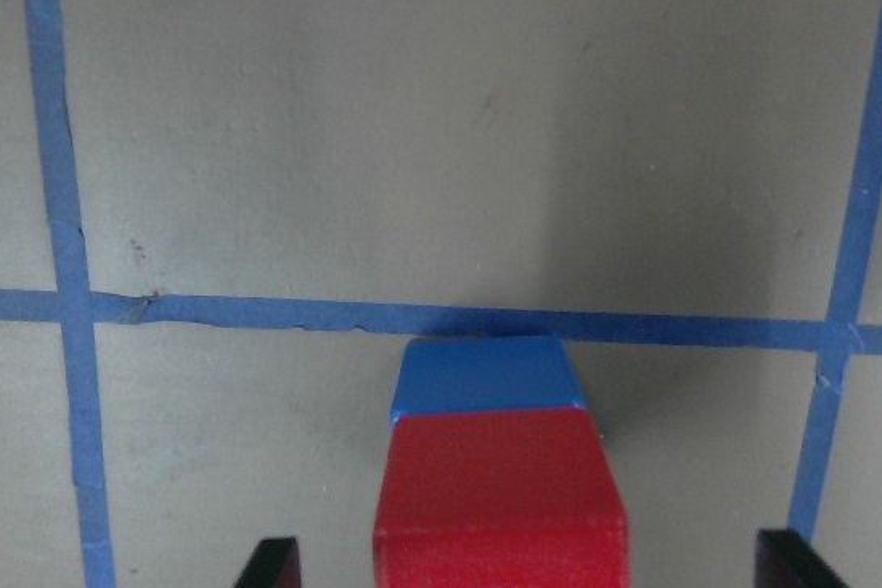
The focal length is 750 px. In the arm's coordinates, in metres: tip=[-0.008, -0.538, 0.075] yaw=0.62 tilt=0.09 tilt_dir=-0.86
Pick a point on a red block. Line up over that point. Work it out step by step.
Red block: at (500, 540)
Where the gripper would land: (522, 550)
Offset right in the picture ≈ -0.005 m
Offset up in the picture ≈ 0.011 m
Picture right, in the arm's axes = (cos(yaw), sin(yaw)) = (cos(0.62), sin(0.62)) = (0.814, 0.581)
Picture up, in the arm's axes = (-sin(yaw), cos(yaw)) = (-0.581, 0.814)
Move = offset right × picture right + offset up × picture up = -0.005 × (0.814, 0.581) + 0.011 × (-0.581, 0.814) = (-0.010, 0.006) m
Goal = tip + move = (-0.008, -0.538) + (-0.010, 0.006) = (-0.018, -0.532) m
Distance to move = √((-0.010)² + 0.006²) = 0.012 m
Lined up before the move (within 0.02 m)? 0.012 < 0.02, so yes
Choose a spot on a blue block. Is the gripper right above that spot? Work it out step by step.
Blue block: at (484, 375)
Where the gripper would land: (522, 550)
Offset right in the picture ≈ -0.007 m
Offset up in the picture ≈ 0.022 m
Picture right, in the arm's axes = (cos(yaw), sin(yaw)) = (cos(0.62), sin(0.62)) = (0.814, 0.581)
Picture up, in the arm's axes = (-sin(yaw), cos(yaw)) = (-0.581, 0.814)
Move = offset right × picture right + offset up × picture up = -0.007 × (0.814, 0.581) + 0.022 × (-0.581, 0.814) = (-0.018, 0.014) m
Goal = tip + move = (-0.008, -0.538) + (-0.018, 0.014) = (-0.026, -0.524) m
Distance to move = √((-0.018)² + 0.014²) = 0.023 m
Lined up (within 0.02 m)? 0.023 ≥ 0.02, so no
